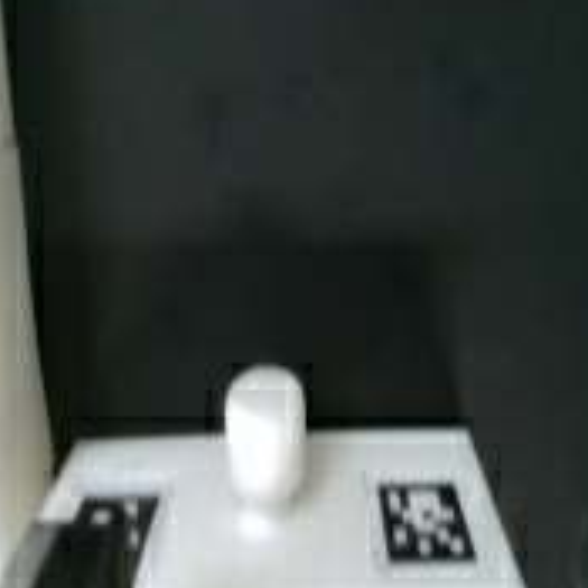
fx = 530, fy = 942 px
Q1. Please determine how far apart the point at (85,435) and the point at (364,566) are. (Unit: cm) Answer in a sentence.
A1. It comes to 8.5 centimetres.

Q2. the depth at the point at (364,566)? (Unit: cm) Tell me briefly.
A2. Roughly 11.9 centimetres from the viewpoint.

Q3. depth of the point at (166,216)
(Unit: cm) Answer in a sentence.
A3. I'd estimate 14.4 centimetres.

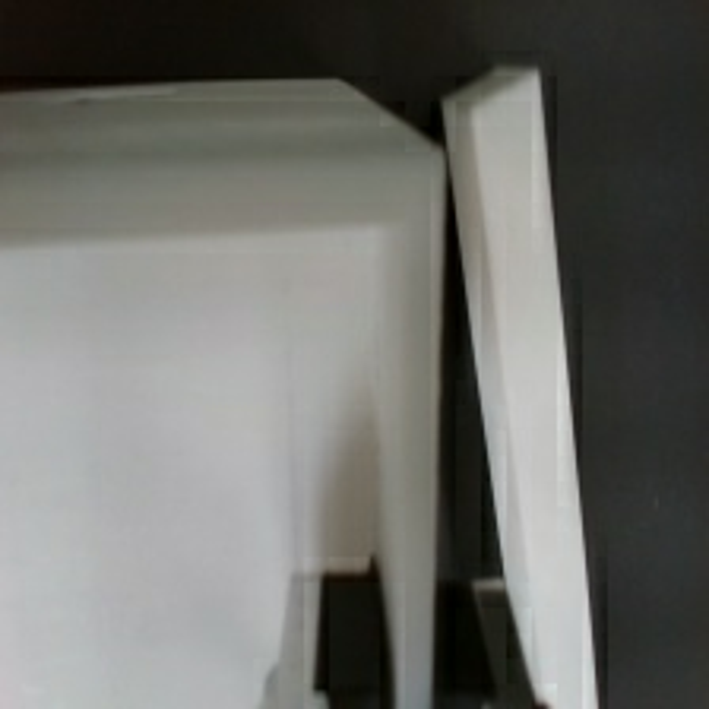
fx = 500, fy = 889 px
Q4. Please determine how far apart the point at (441,371) and the point at (599,517) are. (Unit: cm) Answer in a sentence.
A4. It comes to 8.9 centimetres.

Q5. the depth at the point at (447,314)? (Unit: cm) Tell me briefly.
A5. Roughly 16.5 centimetres from the viewpoint.

Q6. depth of the point at (663,30)
(Unit: cm) Answer in a sentence.
A6. I'd estimate 17.6 centimetres.

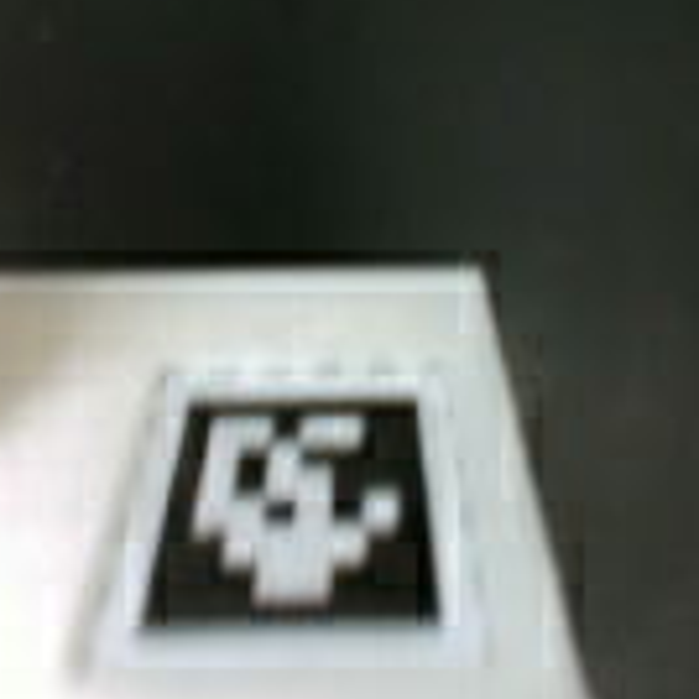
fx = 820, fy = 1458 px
Q7. Please determine how far apart the point at (670,404) and the point at (96,503) are. (Unit: cm) Answer in a sentence.
A7. It comes to 11.2 centimetres.

Q8. the depth at the point at (362,138)? (Unit: cm) Tell me briefly.
A8. Roughly 13.4 centimetres from the viewpoint.

Q9. depth of the point at (675,352)
(Unit: cm) Answer in a sentence.
A9. I'd estimate 14.4 centimetres.

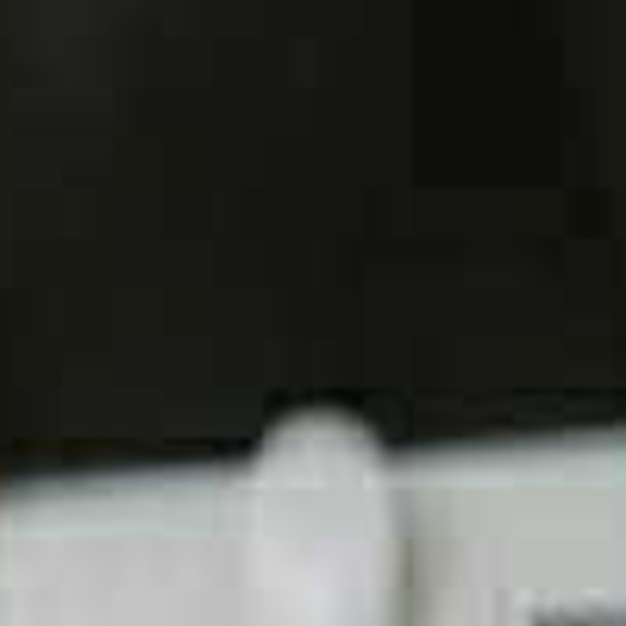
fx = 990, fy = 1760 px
Q10. Please determine how far apart the point at (466,554) and the point at (253,84) are. (Unit: cm) Answer in a sentence.
A10. It comes to 4.7 centimetres.

Q11. the depth at the point at (215,460)? (Unit: cm) Tell me briefly.
A11. Roughly 14.2 centimetres from the viewpoint.

Q12. depth of the point at (128,566)
(Unit: cm) Answer in a sentence.
A12. I'd estimate 13.5 centimetres.

